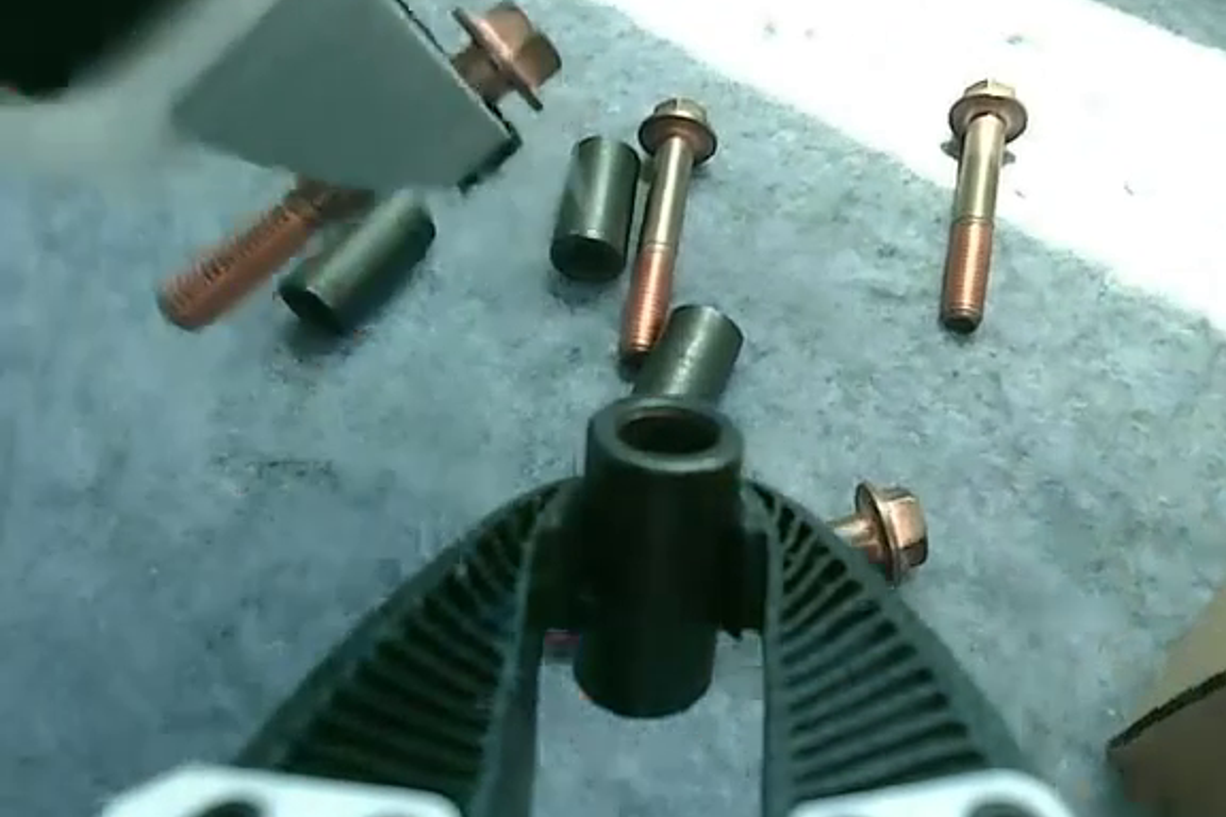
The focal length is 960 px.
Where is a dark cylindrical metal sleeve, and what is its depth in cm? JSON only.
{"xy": [588, 249], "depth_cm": 22.1}
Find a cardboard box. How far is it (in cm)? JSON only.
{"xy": [1218, 756], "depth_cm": 14.9}
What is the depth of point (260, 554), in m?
0.187
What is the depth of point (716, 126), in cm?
26.4
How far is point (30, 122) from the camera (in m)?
0.076
